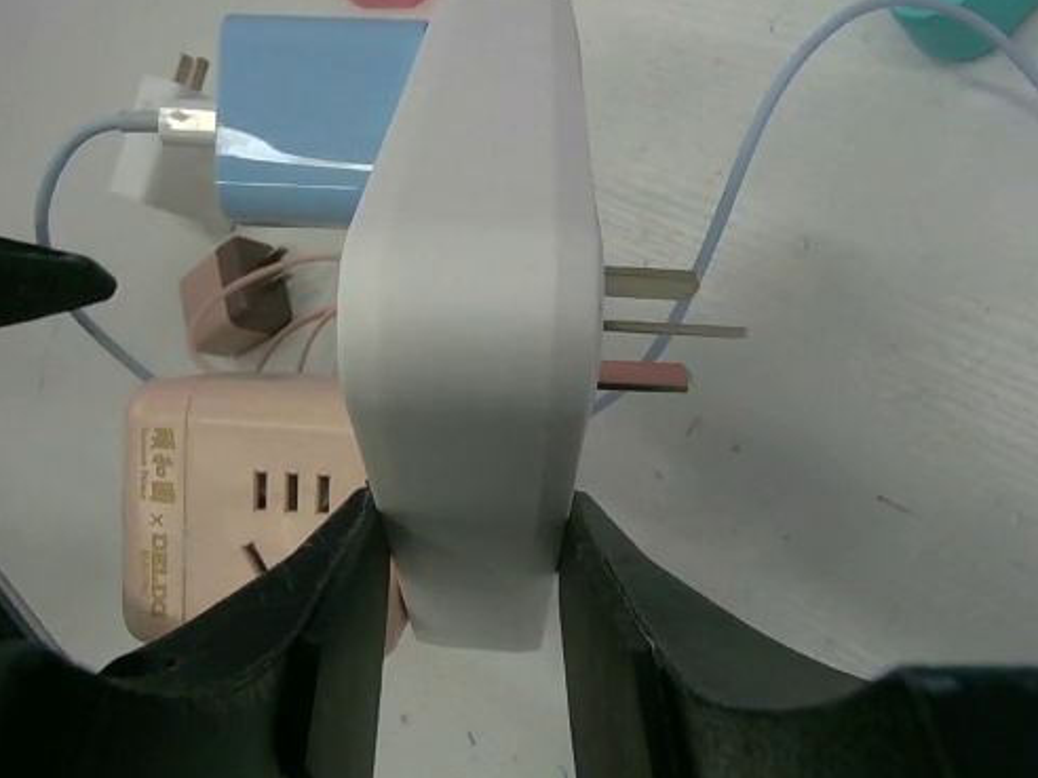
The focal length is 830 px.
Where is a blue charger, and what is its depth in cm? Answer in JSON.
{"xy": [309, 87], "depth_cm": 16.3}
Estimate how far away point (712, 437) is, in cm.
26.7
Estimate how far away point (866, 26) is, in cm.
25.3
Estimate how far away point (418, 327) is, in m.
0.09
